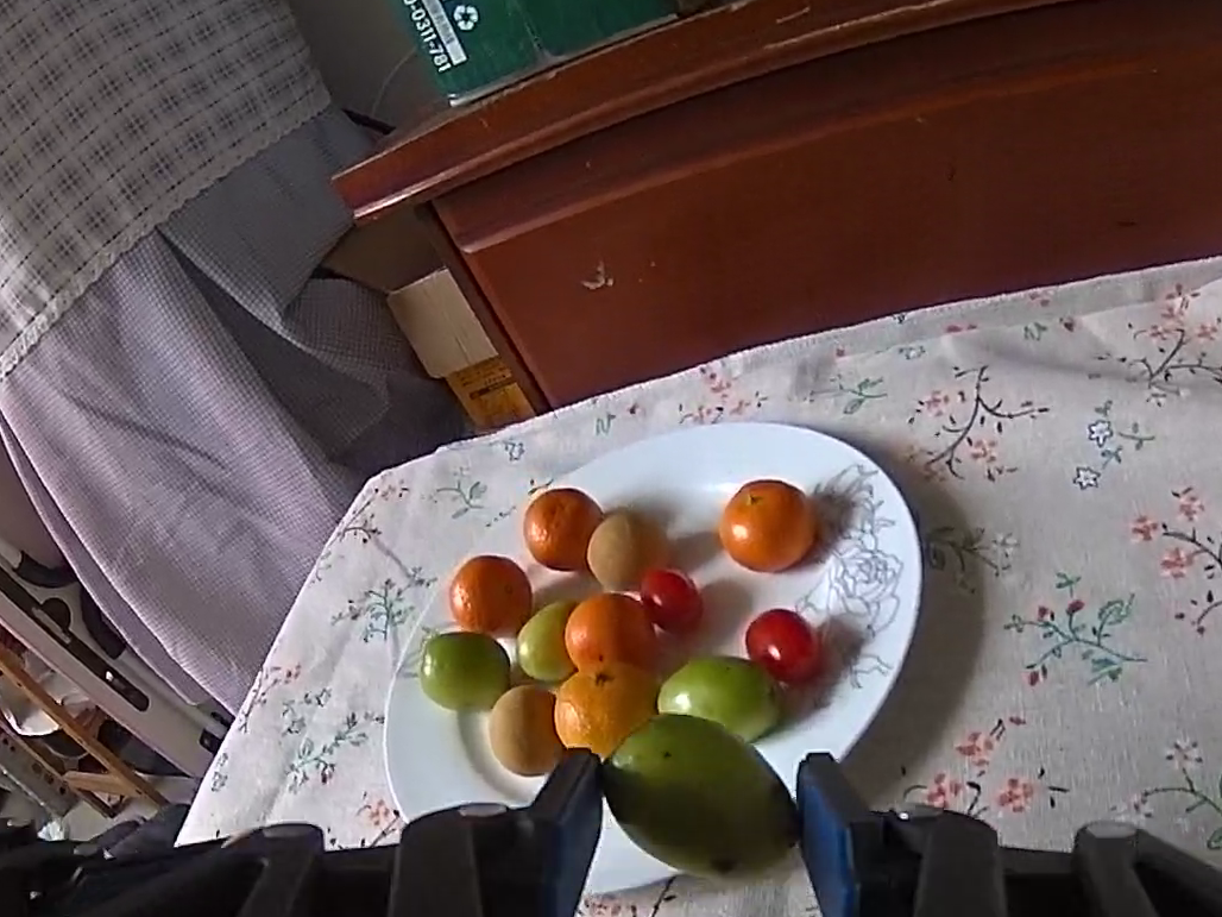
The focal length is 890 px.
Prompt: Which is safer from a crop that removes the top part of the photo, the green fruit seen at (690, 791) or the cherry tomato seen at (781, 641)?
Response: The green fruit

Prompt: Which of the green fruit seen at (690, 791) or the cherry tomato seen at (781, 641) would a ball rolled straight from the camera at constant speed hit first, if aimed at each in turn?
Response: The green fruit

